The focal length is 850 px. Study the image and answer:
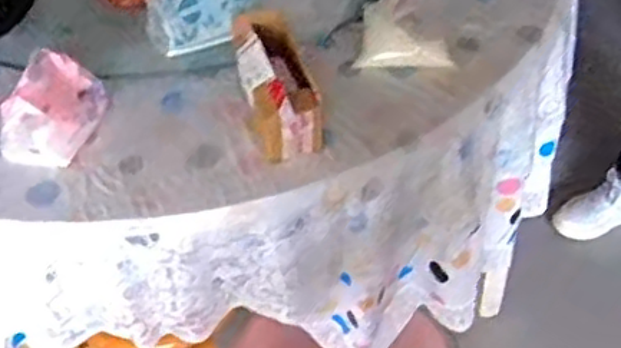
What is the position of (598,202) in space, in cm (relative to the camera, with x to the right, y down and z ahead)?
(60.7, 6.1, 179.4)

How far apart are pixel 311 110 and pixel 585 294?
1.070 meters

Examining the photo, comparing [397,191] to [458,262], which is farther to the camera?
[458,262]

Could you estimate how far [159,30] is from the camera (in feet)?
3.465

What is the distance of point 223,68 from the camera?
41.42 inches

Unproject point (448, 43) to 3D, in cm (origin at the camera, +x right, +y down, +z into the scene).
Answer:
(17.6, -16.7, 109.5)

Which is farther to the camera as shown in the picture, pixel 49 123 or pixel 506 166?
pixel 506 166

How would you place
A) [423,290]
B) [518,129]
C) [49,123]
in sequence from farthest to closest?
1. [423,290]
2. [518,129]
3. [49,123]

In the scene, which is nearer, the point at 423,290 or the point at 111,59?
the point at 111,59

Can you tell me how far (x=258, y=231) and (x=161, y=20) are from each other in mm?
299

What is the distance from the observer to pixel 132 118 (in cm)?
103.1

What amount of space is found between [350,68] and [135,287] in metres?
0.376

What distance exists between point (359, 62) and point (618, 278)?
3.156 feet

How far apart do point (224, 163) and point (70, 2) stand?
0.348 m

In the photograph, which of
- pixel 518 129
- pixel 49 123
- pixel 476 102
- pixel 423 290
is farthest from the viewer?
pixel 423 290

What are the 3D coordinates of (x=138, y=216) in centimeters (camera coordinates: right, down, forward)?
(-18.8, 4.7, 92.3)

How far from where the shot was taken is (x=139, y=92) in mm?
1065

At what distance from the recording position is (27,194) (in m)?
0.943

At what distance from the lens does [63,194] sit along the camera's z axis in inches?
37.12

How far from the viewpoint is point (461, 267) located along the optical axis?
46.56 inches

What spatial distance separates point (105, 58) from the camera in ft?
3.648

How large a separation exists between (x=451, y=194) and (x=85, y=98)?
0.459m

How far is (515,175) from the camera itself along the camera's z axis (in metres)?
1.208
